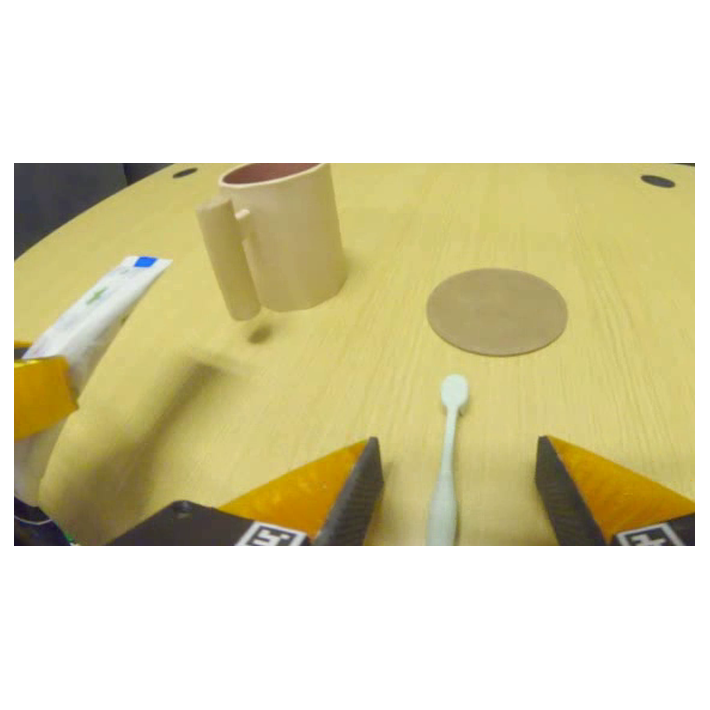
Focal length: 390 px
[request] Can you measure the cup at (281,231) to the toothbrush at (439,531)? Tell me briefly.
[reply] Somewhere around 18.9 centimeters.
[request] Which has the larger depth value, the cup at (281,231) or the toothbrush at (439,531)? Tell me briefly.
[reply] The farther one is the cup.
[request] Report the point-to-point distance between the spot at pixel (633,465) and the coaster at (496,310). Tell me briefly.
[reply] Somewhere around 13.8 centimeters.
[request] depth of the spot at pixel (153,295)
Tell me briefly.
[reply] 31.8 centimeters.
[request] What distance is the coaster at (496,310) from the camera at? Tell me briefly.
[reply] It's about 22.9 centimeters away.
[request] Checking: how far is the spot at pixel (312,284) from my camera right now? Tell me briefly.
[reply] It's 24.9 centimeters away.
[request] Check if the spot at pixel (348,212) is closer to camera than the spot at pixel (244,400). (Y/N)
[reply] N
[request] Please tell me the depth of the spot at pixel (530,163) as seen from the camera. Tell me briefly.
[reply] About 45.4 centimeters.
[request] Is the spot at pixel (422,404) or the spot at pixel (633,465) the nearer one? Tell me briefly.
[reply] The spot at pixel (633,465) is nearer the lens.
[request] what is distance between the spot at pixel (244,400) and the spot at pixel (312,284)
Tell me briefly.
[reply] Around 9.7 centimeters, point to point.
